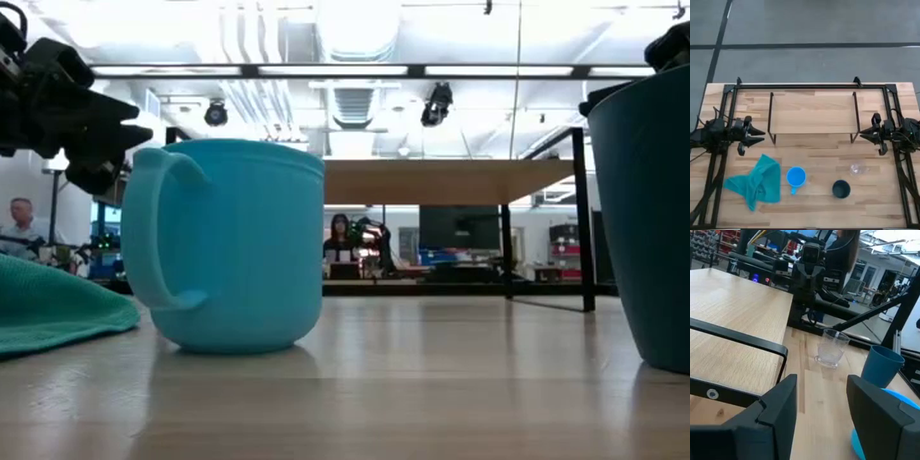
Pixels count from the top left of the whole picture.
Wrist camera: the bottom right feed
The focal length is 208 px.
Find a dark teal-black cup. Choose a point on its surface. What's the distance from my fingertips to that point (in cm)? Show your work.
Where the fingertips would meet: at (823, 383), depth ≈ 11.0 cm
Dark teal-black cup: at (883, 365), depth ≈ 48.1 cm
Forward = object depth − fingertip depth = 48.1 − 11.0 = 37.1 cm
Right of the fingertips ≈ 17.4 cm
Down from the fingertips ≈ 2.4 cm
Straight-line distance = √(forward² + right² + down²) = √(37.1² + 17.4² + 2.4²) = 41.0 cm
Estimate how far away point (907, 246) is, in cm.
386.5
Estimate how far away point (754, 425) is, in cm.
5.8
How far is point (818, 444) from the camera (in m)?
0.304
